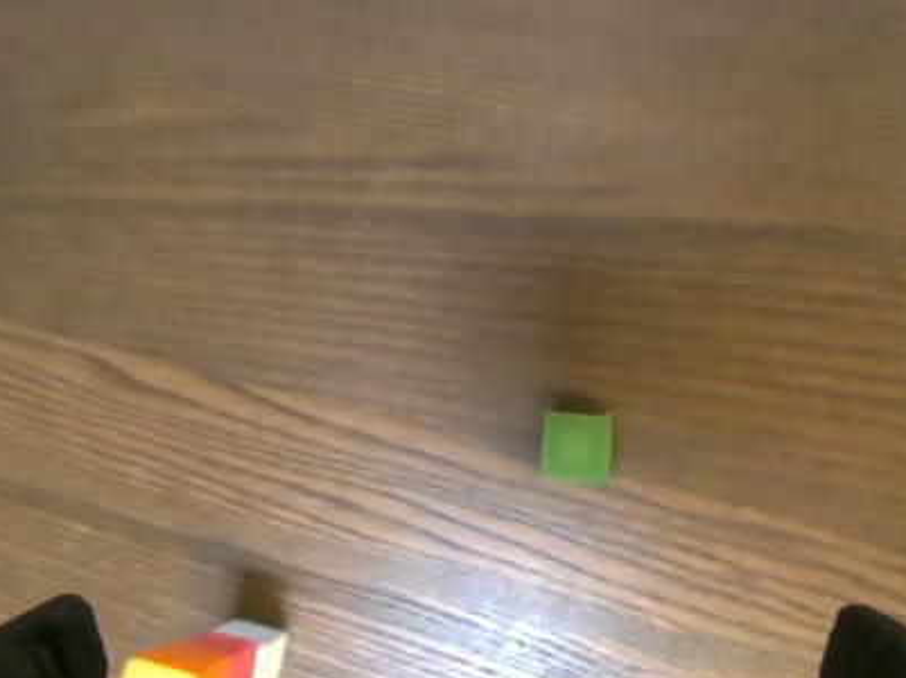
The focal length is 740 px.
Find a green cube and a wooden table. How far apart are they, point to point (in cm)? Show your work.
Green cube: pixel (579, 444), depth ≈ 29.0 cm
Wooden table: pixel (823, 184), depth ≈ 30.7 cm
Offset in the image plane ≈ 15.1 cm
Depth offset = 30.7 - 29.0 = 1.7 cm
Total distance = √(offset in the image plane² + depth offset²) = √(15.1² + 1.7²) = 15.2 cm
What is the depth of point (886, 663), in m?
0.083
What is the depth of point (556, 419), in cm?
29.2
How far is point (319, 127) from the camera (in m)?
0.346
